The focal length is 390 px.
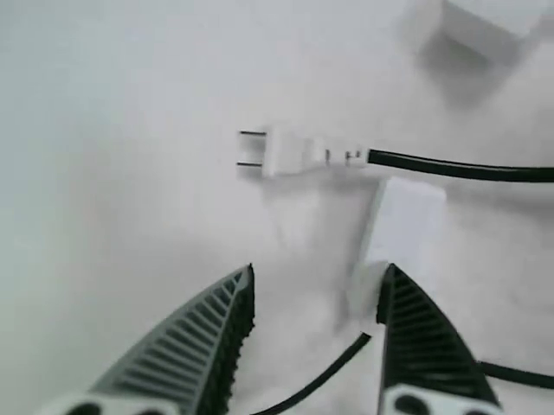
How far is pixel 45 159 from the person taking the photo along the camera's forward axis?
0.156 m

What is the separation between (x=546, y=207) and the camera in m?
0.121

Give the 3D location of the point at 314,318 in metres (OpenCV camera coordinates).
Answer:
(0.017, 0.041, 0.141)

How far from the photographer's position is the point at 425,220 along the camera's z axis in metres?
0.129

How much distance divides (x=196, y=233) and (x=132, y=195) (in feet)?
0.096

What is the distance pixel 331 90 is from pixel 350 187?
0.108ft

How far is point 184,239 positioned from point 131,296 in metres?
0.033

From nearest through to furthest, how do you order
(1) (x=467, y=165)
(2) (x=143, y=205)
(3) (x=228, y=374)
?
(3) (x=228, y=374) → (1) (x=467, y=165) → (2) (x=143, y=205)

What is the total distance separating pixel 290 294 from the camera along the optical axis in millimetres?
142

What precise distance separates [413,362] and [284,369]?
0.070 meters

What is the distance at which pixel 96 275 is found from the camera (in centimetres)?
15.7

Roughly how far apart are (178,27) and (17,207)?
0.321 feet

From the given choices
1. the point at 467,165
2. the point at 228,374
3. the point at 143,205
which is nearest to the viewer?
the point at 228,374

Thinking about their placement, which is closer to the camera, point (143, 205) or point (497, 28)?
point (497, 28)

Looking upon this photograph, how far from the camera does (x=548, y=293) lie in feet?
0.410

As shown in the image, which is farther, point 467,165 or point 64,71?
point 64,71

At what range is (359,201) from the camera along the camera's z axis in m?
0.133

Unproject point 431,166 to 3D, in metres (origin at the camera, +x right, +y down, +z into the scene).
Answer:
(0.051, -0.012, 0.124)

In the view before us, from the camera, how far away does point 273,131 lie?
5.17 inches

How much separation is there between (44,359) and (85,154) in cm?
9.1

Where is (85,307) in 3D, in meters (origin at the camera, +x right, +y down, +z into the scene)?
(-0.074, 0.042, 0.160)

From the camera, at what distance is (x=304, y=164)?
0.132 metres
